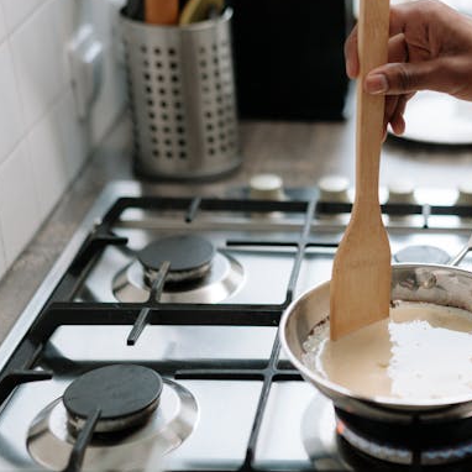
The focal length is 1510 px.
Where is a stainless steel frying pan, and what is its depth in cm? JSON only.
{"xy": [435, 293], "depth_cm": 124.9}
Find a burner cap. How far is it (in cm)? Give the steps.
Pixel: (114, 397)
Edge pixels: (64, 405), (161, 388)
Size in pixels = sqrt((161 - 64)**2 + (405 - 388)**2) = 98 px
True size ~ 7.5 cm
Distance = focal length * true size / size in pixels = 1510 * 7.5 / 98 = 115.6 cm
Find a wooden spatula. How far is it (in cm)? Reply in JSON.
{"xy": [366, 220], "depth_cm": 120.6}
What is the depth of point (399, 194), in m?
1.505
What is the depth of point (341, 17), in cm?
170.8
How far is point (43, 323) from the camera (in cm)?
126.2
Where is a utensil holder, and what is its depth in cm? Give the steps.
Pixel: (182, 98)
Edge pixels: (173, 26), (192, 178)
Size in pixels = sqrt((192 - 173)**2 + (178 - 26)**2) = 153 px
True size ~ 16.0 cm
Distance = focal length * true size / size in pixels = 1510 * 16.0 / 153 = 157.9 cm
